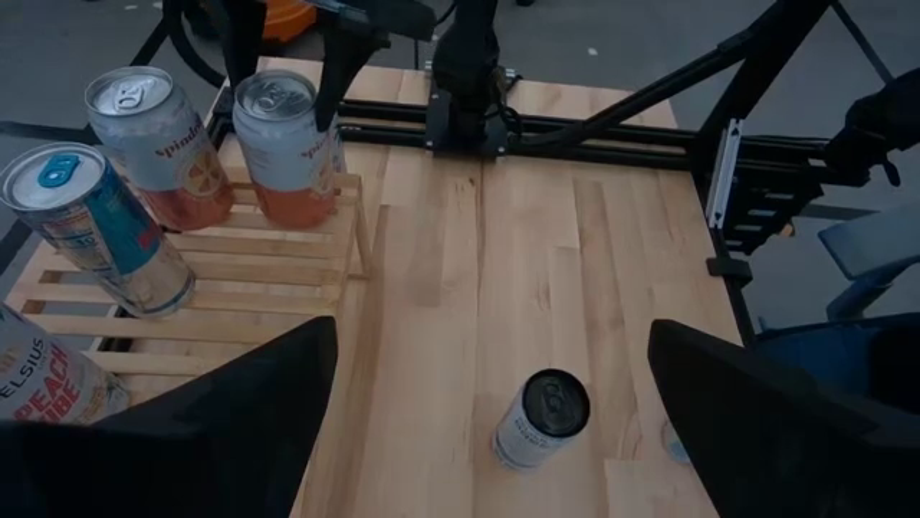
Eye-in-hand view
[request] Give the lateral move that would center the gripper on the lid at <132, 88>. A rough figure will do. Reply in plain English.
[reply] The left-right offset of the lid at <132, 88> with respect to the end effector is 24 centimetres to the left.
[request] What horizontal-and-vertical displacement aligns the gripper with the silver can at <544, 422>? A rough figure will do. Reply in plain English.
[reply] To face the silver can at <544, 422> head-on, the hand should translate 5 centimetres to the right and 18 centimetres down.
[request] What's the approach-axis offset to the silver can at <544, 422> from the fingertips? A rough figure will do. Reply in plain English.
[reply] The forward distance from the fingertips along the gripper's axis to the silver can at <544, 422> is 19 centimetres.
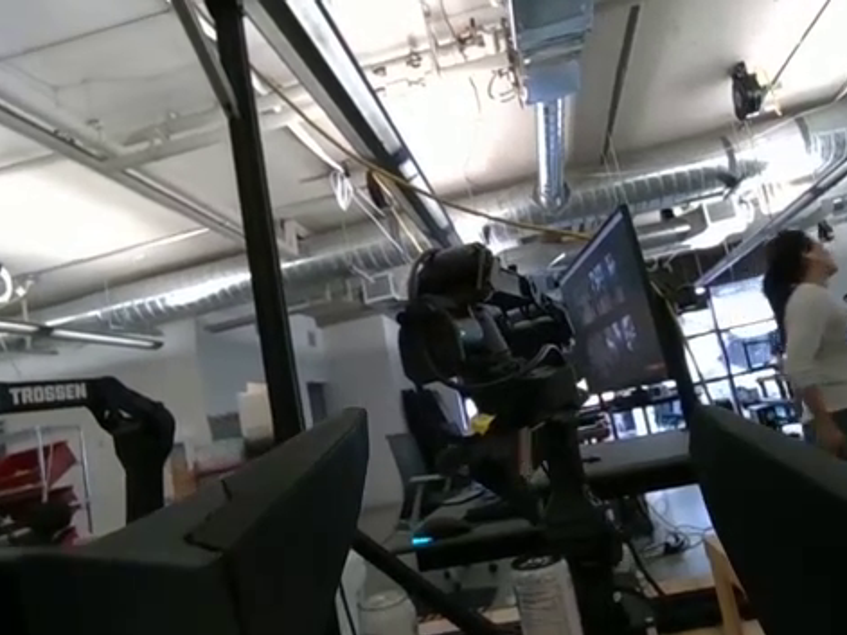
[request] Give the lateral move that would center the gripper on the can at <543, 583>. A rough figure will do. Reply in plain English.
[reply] The left-right offset of the can at <543, 583> with respect to the end effector is 4 centimetres to the right.
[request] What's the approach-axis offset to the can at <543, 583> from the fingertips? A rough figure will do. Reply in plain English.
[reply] The forward distance from the fingertips along the gripper's axis to the can at <543, 583> is 30 centimetres.
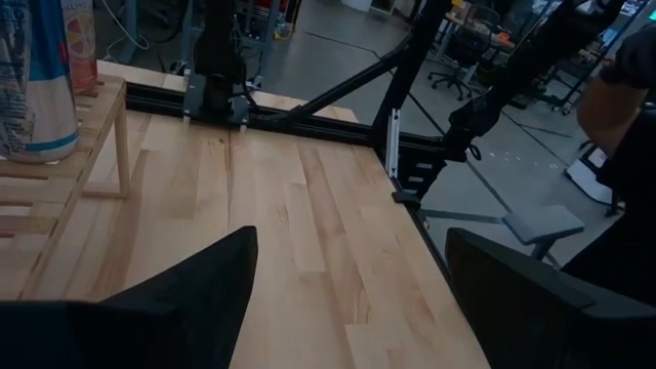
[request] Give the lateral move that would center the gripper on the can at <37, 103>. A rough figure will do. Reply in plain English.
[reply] The left-right offset of the can at <37, 103> with respect to the end effector is 20 centimetres to the left.
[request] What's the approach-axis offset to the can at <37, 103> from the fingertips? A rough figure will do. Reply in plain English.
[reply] The forward distance from the fingertips along the gripper's axis to the can at <37, 103> is 12 centimetres.
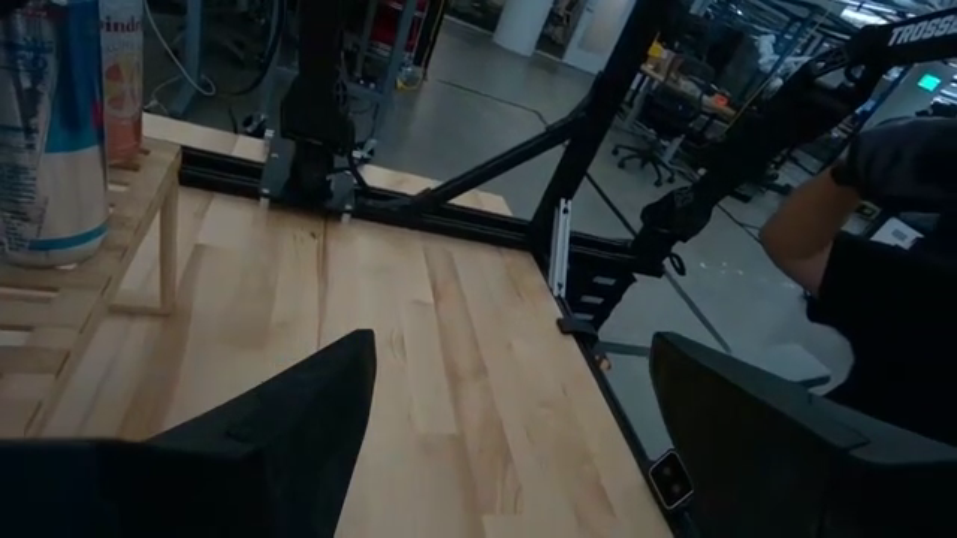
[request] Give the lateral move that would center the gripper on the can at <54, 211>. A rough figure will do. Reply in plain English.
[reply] The left-right offset of the can at <54, 211> with respect to the end effector is 21 centimetres to the left.
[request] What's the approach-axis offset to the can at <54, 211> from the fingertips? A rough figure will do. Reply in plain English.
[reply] The forward distance from the fingertips along the gripper's axis to the can at <54, 211> is 13 centimetres.
